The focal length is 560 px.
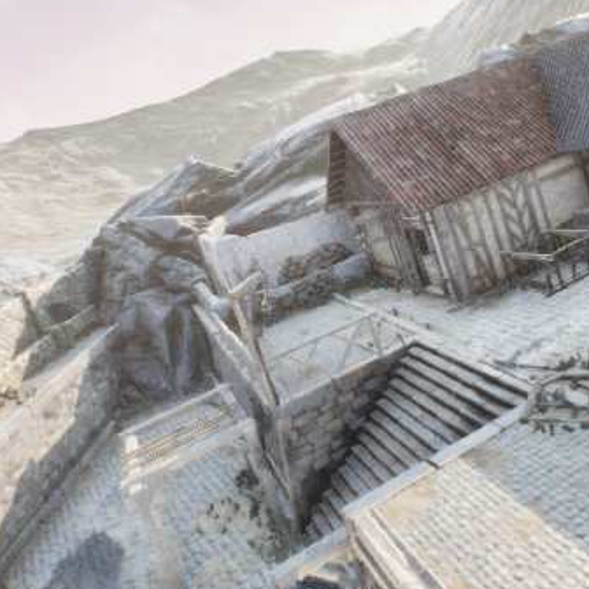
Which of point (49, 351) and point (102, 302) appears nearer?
point (49, 351)

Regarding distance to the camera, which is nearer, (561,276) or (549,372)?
(549,372)

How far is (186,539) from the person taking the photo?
16315 millimetres

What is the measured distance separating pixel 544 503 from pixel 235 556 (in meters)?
8.93

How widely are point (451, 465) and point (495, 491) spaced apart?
997 millimetres

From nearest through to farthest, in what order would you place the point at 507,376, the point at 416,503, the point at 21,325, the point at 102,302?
the point at 416,503 → the point at 507,376 → the point at 21,325 → the point at 102,302

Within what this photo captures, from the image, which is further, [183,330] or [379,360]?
[183,330]

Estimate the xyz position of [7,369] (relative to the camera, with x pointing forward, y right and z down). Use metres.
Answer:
(23.57, -11.55, 2.80)

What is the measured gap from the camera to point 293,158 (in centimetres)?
3395

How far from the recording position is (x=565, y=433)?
9503 millimetres

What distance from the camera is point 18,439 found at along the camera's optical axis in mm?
19733

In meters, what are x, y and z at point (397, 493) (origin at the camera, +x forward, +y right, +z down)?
(9.63, 1.66, 3.11)

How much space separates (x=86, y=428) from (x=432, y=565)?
1847 centimetres

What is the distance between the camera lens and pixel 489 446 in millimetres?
9899

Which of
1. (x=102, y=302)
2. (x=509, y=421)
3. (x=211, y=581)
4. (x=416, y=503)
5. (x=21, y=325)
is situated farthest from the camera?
(x=102, y=302)

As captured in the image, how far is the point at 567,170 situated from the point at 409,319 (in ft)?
21.4

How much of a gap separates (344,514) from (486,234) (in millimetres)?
9200

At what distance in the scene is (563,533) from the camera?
7.78m

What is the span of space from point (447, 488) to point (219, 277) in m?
16.0

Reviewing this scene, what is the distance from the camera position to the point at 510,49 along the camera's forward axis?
107 feet

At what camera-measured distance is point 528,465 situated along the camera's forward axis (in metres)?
9.15

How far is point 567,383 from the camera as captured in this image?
10666 millimetres

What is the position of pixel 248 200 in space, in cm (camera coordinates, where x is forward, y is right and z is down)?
(3358, -280, -585)
